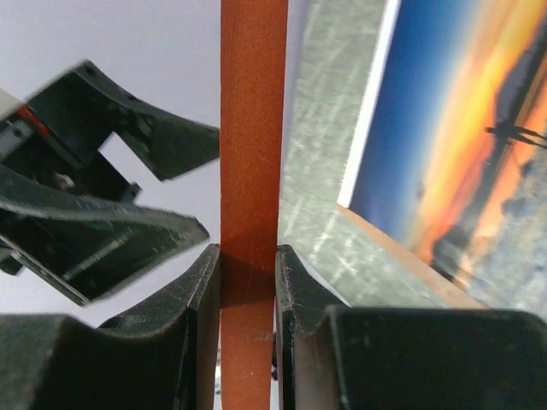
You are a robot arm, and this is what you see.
### Can you see whether pixel (173,166) or pixel (181,249) is farther from the camera?
pixel (173,166)

### Measure pixel (173,166) to pixel (187,317), straight line. [meters] Just the number.
0.212

### What is the distance between the camera and pixel (455,206)? [meters] Just the number.
0.371

### Which is the far one, pixel (187,317) or pixel (65,262)?
pixel (65,262)

### Kindly provide the distance between pixel (353,170) and pixel (65,262). [meters] Just the number.
0.379

